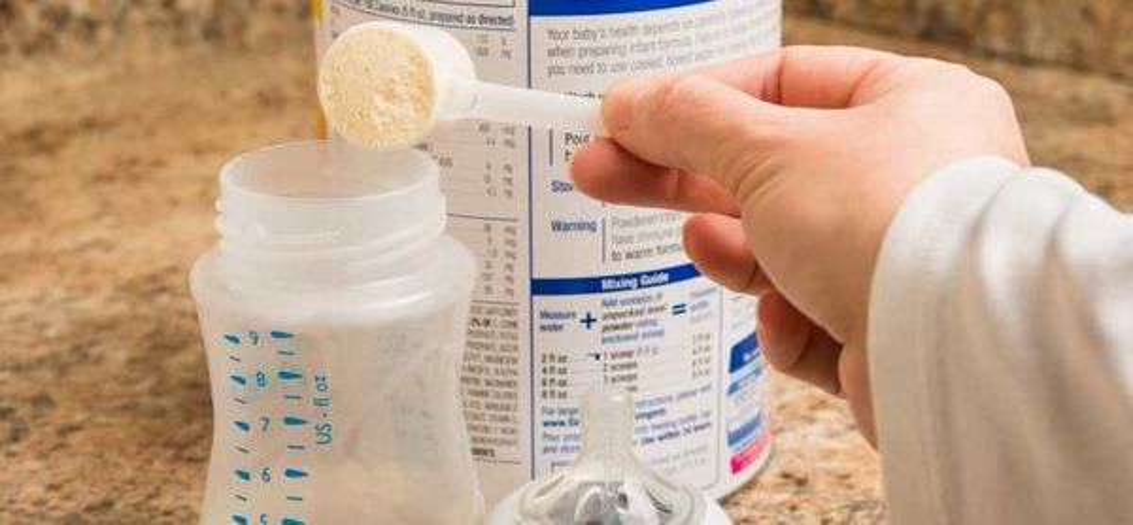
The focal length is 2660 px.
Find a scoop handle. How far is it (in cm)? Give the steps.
Position in the image: (535, 108)
Opposite edges: (463, 87), (601, 118)
Apparent size = sqrt((601 - 463)**2 + (118 - 87)**2) = 141 px
Actual size ~ 3.4 cm
Distance from the camera = focal length * actual size / apparent size = 2660 * 3.4 / 141 = 64.1 cm
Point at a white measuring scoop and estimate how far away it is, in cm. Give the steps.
Position in the image: (429, 89)
Opposite edges: (320, 74), (599, 116)
Apparent size = sqrt((599 - 320)**2 + (116 - 74)**2) = 282 px
Actual size ~ 6.7 cm
Distance from the camera = focal length * actual size / apparent size = 2660 * 6.7 / 282 = 63.2 cm
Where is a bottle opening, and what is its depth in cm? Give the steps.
Position in the image: (327, 197)
Opposite edges: (218, 203), (440, 195)
Apparent size = sqrt((440 - 218)**2 + (203 - 195)**2) = 222 px
Actual size ~ 5.3 cm
Distance from the camera = focal length * actual size / apparent size = 2660 * 5.3 / 222 = 63.5 cm
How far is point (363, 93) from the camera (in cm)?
63.5
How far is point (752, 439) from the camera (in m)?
0.735
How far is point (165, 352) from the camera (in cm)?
83.9
